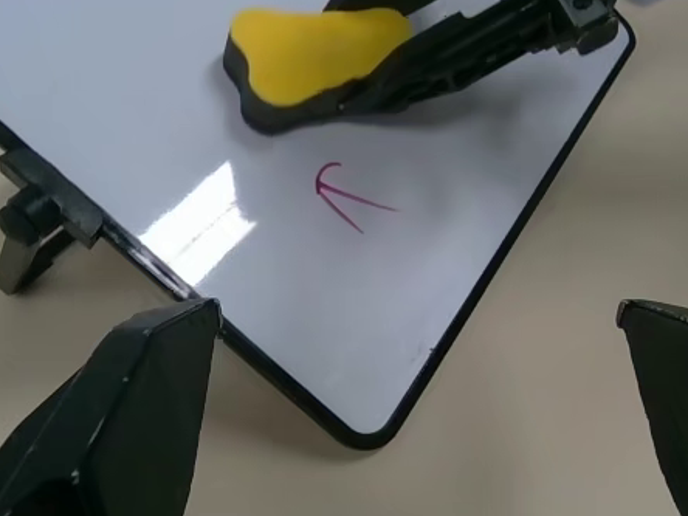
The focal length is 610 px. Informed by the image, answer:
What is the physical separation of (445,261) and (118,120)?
118mm

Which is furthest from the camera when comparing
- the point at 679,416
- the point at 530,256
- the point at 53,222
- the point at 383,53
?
the point at 530,256

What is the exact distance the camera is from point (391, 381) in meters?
0.195

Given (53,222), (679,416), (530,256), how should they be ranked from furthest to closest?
(530,256)
(53,222)
(679,416)

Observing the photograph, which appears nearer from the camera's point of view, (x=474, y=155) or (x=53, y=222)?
(x=53, y=222)

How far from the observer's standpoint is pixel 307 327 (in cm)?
18.9

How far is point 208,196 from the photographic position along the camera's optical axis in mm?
190

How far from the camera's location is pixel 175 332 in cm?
8.5

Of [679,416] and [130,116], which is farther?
[130,116]

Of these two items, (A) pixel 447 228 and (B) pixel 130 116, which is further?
(A) pixel 447 228

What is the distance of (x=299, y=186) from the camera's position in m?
0.205

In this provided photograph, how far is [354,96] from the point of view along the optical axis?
7.93 inches

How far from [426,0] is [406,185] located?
0.066 meters

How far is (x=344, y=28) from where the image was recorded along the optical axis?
199 mm

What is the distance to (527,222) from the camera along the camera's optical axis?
9.65 inches

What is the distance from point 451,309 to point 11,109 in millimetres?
150

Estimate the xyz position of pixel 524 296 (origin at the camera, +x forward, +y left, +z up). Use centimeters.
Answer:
(22.2, -6.7, -1.4)

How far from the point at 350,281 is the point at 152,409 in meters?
0.130

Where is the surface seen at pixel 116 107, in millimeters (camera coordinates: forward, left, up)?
(188, 69, 46)

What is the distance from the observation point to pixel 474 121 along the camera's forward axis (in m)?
0.250

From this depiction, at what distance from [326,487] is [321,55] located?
0.440ft

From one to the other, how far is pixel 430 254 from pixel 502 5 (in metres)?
0.086

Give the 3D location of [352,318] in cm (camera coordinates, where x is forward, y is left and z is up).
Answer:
(19.6, -0.3, -2.0)
